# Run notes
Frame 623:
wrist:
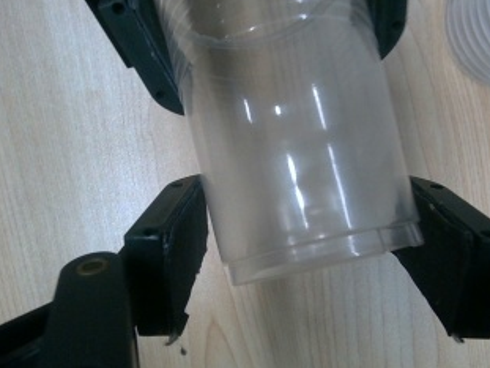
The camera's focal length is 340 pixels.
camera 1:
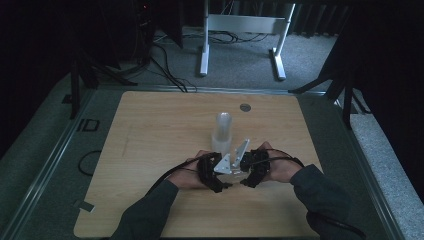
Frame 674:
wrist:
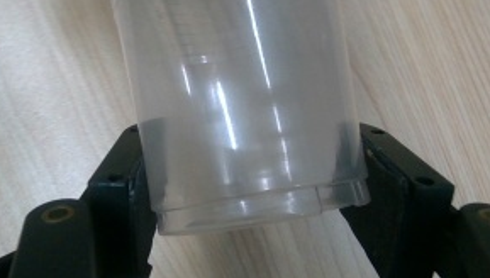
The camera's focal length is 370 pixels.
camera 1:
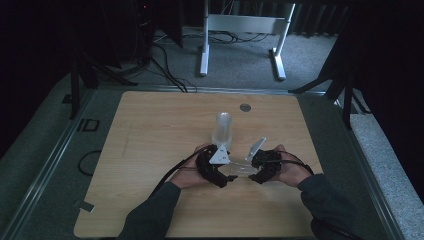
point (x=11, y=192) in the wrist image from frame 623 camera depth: 16.4 cm.
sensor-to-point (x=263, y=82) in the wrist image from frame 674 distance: 6.9 cm.
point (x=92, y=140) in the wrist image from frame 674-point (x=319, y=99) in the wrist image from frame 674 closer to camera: Point (x=319, y=99) in the wrist image from frame 674.
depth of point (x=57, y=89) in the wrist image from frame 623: 16.2 cm.
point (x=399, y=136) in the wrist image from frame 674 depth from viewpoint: 16.9 cm.
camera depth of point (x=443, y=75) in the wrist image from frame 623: 16.6 cm.
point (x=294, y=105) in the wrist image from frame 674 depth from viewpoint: 7.0 cm.
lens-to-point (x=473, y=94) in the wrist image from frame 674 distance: 17.5 cm.
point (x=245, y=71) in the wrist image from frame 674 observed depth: 6.9 cm.
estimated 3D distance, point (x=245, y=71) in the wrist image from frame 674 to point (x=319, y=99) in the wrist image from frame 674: 1.5 cm.
